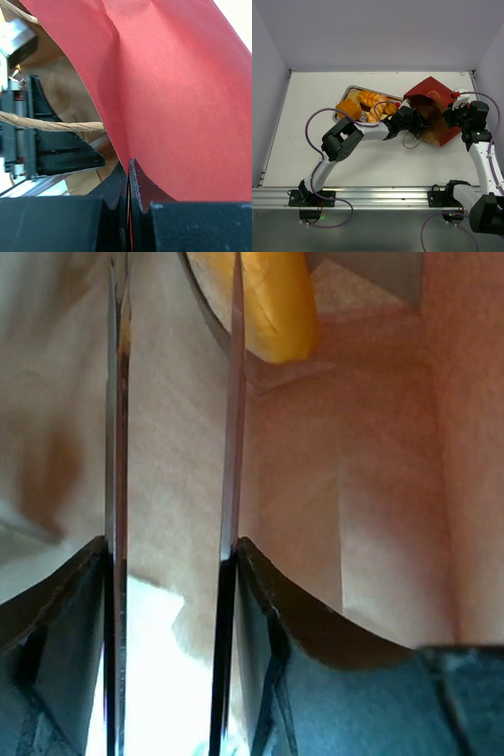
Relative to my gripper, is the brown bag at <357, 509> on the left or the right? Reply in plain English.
Easy: right.
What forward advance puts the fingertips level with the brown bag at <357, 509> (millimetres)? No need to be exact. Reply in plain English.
It's 52 mm.
